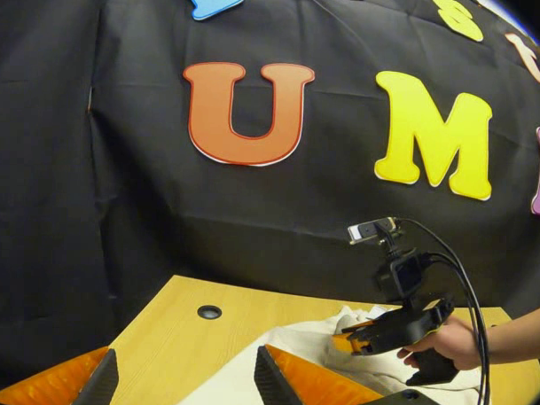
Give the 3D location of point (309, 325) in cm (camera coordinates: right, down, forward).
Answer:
(9.8, 28.7, 54.7)

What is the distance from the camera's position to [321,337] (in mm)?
500

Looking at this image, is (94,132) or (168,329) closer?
(168,329)

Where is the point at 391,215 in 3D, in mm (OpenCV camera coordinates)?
(288, 26, 625)

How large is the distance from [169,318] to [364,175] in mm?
548

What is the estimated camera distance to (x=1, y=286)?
1.430 ft

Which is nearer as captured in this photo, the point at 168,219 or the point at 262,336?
the point at 262,336

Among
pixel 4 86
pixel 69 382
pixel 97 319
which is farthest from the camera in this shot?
pixel 97 319

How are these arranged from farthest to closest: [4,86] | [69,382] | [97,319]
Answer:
[97,319] → [4,86] → [69,382]

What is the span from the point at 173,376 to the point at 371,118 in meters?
0.697

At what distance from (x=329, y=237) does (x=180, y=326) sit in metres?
0.397

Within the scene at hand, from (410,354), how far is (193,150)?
25.20 inches

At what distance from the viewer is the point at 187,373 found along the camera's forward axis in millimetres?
357

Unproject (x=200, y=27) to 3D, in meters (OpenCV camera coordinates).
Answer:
(-0.137, -0.538, 0.607)

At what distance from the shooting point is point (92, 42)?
57.3 centimetres

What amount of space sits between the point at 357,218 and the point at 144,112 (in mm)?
585

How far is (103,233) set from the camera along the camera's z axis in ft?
2.214

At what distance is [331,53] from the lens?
0.597 m

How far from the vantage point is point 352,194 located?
25.01 inches

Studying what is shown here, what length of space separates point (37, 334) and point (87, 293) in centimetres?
21.8

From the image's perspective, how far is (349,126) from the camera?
0.615m

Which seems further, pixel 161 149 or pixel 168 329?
pixel 161 149

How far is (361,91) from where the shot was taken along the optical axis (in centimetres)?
60.0
